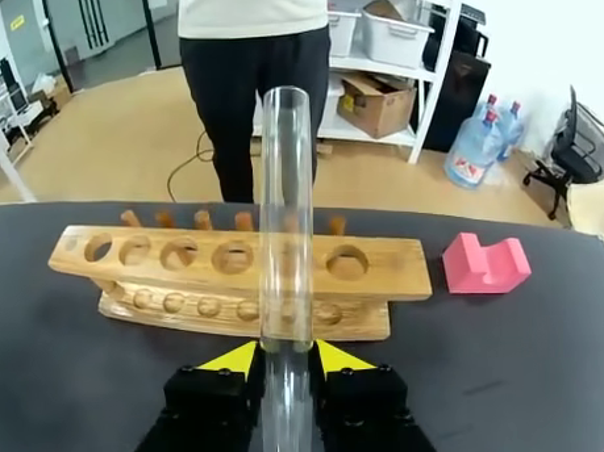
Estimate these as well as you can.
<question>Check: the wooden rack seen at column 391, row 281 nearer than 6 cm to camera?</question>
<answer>No.</answer>
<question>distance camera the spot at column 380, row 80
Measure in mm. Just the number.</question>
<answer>1304</answer>
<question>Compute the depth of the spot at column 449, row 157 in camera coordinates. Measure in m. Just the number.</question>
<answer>1.479</answer>
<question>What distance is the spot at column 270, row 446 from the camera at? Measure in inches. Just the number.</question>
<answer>3.2</answer>
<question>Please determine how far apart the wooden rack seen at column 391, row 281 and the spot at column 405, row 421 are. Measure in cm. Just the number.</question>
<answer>8.0</answer>
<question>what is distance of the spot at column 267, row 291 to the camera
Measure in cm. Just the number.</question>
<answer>10.6</answer>
